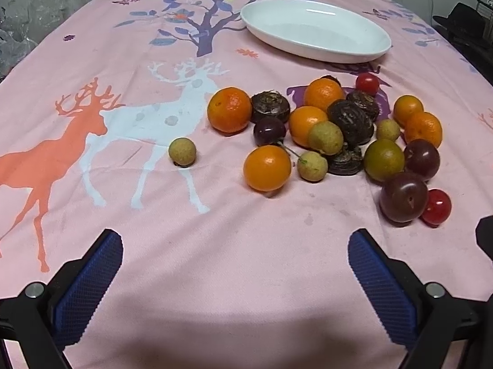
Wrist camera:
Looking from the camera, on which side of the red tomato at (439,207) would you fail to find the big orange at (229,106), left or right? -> right
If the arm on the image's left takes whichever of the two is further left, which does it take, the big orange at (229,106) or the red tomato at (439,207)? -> the big orange
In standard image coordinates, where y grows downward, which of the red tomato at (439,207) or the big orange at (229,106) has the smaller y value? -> the big orange
